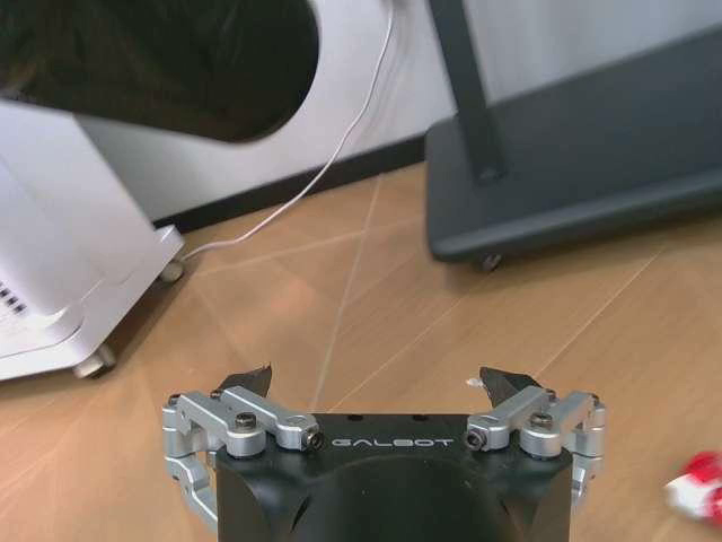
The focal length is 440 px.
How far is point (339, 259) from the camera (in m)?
0.736
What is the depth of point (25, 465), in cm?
61.3
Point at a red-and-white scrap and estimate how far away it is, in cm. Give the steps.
Pixel: (700, 491)
Opposite edges: (693, 456), (693, 517)
Span in the image = 517 - 456 = 61 px
True span ≈ 4.0 cm
Depth = focal length * true span / span in the image = 440 * 4.0 / 61 = 28.9 cm
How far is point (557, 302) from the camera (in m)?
0.475
